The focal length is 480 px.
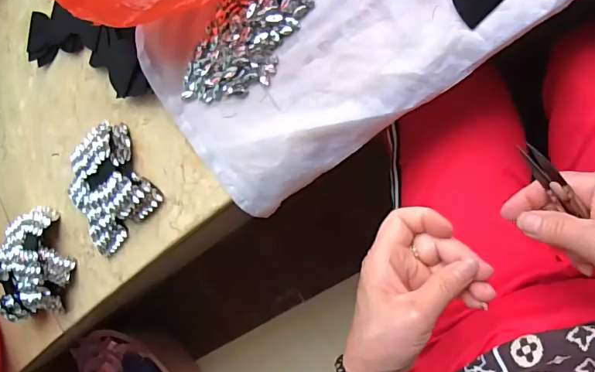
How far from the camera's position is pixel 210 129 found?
409 millimetres

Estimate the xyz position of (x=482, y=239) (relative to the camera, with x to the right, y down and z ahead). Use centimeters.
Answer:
(16.2, 4.6, 39.5)

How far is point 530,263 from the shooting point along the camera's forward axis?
38.4 cm

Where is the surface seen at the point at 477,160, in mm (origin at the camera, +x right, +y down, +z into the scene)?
(152, -24, 387)

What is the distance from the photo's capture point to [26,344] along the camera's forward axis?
0.605 meters

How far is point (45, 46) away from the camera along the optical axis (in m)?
0.472

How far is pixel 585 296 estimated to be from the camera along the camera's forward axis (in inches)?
12.36

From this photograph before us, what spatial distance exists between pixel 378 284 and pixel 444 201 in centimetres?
13.5

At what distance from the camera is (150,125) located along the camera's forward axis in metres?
0.439

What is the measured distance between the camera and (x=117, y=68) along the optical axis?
42.4 centimetres

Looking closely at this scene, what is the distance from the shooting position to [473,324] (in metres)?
0.362

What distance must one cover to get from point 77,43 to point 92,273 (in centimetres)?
24.8

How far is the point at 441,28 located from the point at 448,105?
0.298ft

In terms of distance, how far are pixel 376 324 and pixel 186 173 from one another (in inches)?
8.93

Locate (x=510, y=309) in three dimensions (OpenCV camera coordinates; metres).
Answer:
(0.169, 0.098, 0.345)

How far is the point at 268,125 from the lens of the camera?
386mm
